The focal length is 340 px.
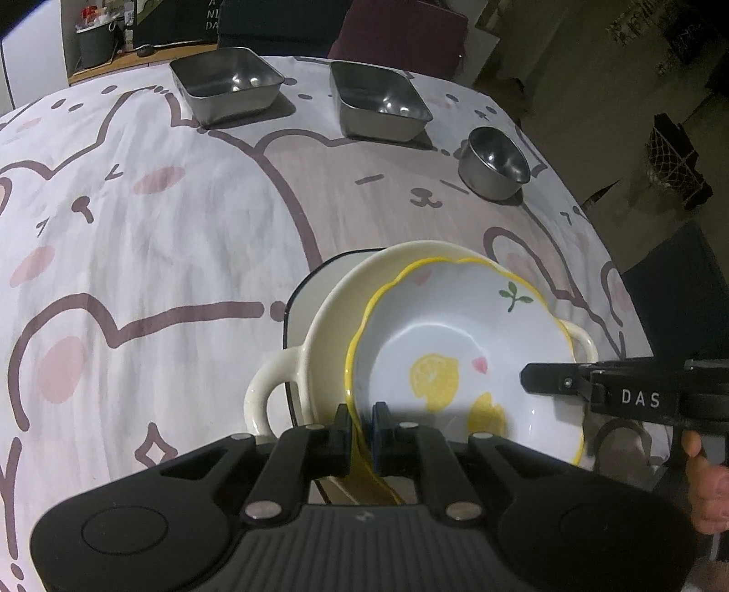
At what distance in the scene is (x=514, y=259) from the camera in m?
0.327

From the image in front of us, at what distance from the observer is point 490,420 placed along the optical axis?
0.194 m

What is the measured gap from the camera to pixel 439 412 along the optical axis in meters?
0.187

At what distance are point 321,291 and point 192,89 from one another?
1.157 feet

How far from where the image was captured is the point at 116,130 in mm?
247

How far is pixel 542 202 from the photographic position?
1.313ft

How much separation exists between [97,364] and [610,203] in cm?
272.0

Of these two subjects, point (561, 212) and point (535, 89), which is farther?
point (535, 89)

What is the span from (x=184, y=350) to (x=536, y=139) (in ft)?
10.183

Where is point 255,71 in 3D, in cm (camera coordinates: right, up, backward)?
(-13.1, 31.6, -30.6)

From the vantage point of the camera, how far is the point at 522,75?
2.165 m

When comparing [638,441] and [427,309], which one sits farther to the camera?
[638,441]

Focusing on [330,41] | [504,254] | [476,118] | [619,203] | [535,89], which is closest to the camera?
[504,254]

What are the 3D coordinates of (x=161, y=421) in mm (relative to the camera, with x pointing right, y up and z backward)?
(-124, -54, -176)

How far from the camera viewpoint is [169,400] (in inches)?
7.20

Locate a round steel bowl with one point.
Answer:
(495,164)

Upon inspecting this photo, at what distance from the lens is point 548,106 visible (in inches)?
81.38

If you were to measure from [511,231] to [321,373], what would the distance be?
11.73 inches
